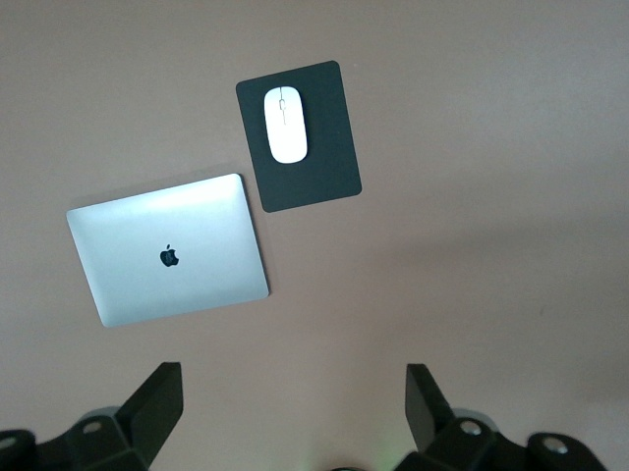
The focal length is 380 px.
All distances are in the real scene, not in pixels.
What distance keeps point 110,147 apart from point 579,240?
0.781 meters

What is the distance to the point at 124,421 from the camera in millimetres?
113

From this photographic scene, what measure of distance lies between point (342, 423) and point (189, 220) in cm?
45.6

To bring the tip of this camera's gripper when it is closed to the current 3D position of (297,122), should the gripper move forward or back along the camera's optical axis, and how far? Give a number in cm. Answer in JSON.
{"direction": "forward", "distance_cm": 41.6}

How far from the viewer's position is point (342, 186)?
615 millimetres

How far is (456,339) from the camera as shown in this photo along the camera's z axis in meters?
0.658

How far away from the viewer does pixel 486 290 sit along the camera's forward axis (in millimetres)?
640

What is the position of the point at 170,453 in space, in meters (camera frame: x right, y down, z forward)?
(-0.282, 0.411, 0.723)

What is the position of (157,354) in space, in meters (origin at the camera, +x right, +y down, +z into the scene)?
(-0.288, 0.208, 0.683)

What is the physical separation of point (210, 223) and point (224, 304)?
142 mm

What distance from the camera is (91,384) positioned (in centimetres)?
69.9

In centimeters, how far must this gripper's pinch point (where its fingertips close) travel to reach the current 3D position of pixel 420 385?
5.8

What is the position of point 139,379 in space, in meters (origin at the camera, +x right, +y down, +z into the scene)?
(-0.328, 0.256, 0.694)

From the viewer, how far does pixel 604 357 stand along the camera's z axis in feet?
2.149

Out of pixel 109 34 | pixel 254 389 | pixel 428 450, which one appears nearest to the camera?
pixel 428 450

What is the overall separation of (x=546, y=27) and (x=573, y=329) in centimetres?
48.7

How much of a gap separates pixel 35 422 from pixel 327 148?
0.748m

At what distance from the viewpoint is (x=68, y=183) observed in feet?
2.065

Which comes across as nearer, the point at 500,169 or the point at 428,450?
the point at 428,450

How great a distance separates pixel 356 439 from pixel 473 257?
0.395 meters

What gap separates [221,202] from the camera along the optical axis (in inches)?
24.27

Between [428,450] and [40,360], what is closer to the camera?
[428,450]

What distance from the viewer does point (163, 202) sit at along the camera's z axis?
622 millimetres

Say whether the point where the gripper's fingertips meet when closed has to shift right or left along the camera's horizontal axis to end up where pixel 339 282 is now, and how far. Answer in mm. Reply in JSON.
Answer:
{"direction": "right", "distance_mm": 47}

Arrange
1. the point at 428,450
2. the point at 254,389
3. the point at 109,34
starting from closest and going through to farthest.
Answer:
the point at 428,450 < the point at 109,34 < the point at 254,389

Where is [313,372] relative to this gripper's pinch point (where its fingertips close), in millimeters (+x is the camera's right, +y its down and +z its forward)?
(2, 175, 515)
